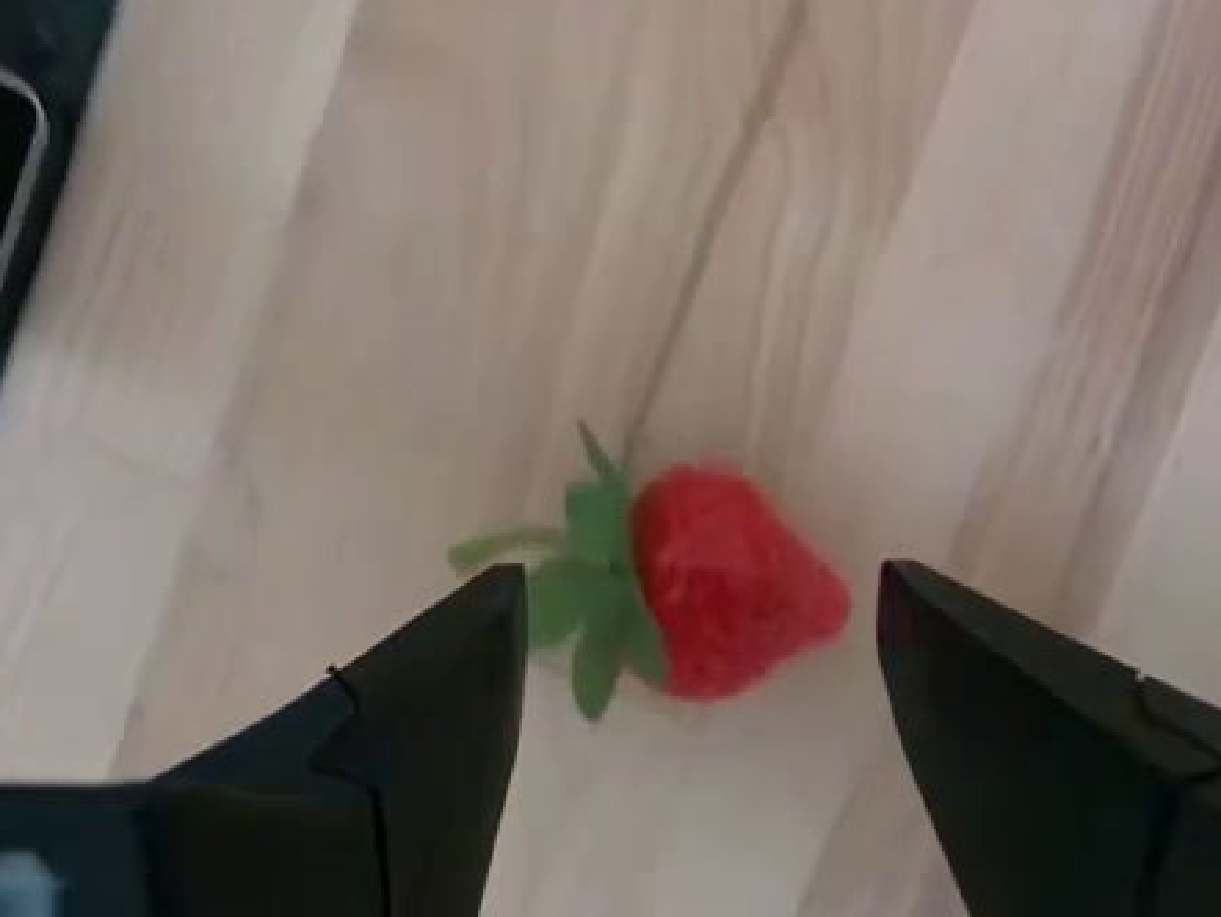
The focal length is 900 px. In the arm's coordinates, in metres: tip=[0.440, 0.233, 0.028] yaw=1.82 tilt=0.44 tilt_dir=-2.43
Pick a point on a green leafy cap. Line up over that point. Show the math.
Green leafy cap: at (600, 603)
Where the gripper would land: (701, 599)
Offset right in the image ≈ -0.019 m
Offset up in the image ≈ -0.005 m
Image right, in the arm's axes = (cos(yaw), sin(yaw)) = (cos(1.82), sin(1.82)) = (-0.247, 0.969)
Image up, in the arm's axes = (-sin(yaw), cos(yaw)) = (-0.969, -0.247)
Move = offset right * image right + offset up * image up = -0.019 * (-0.247, 0.969) + (-0.005) * (-0.969, -0.247) = (0.010, -0.017) m
Goal = tip + move = (0.440, 0.233) + (0.010, -0.017) = (0.450, 0.216) m
Distance to move = sqrt(0.010^2 + (-0.017)^2) = 0.01972 m
Lined up before the move (within 0.02 m)? 0.01972 < 0.02, so yes
